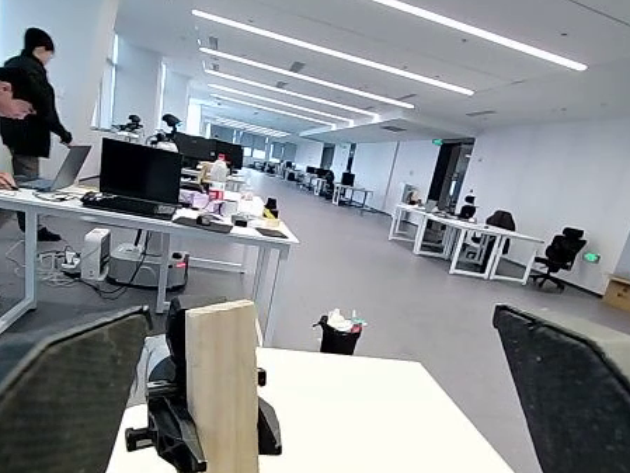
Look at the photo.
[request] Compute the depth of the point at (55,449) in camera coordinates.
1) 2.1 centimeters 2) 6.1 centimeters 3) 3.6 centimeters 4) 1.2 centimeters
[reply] 2
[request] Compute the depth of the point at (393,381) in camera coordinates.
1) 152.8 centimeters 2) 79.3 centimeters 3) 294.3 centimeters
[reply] 2
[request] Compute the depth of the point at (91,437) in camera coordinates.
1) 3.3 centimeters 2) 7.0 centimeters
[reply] 2
